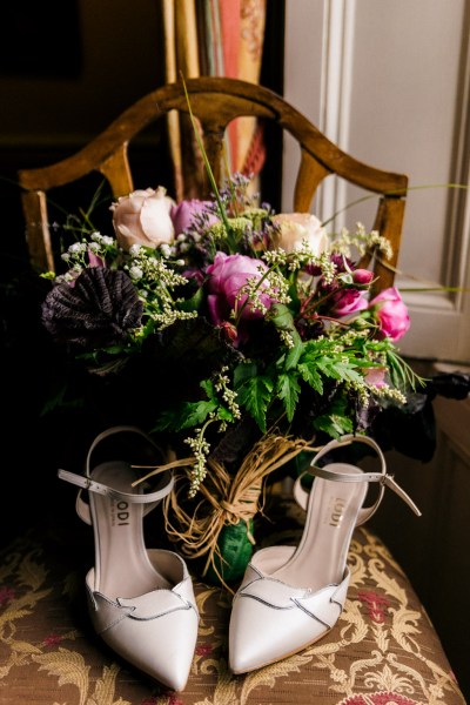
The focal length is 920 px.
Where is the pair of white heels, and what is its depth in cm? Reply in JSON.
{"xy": [263, 592], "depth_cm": 65.9}
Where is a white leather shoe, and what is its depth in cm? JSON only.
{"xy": [136, 572], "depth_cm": 71.1}
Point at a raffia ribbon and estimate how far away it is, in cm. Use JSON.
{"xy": [225, 496], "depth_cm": 69.8}
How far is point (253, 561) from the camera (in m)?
0.707
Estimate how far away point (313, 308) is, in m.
0.651
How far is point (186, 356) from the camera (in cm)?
61.4
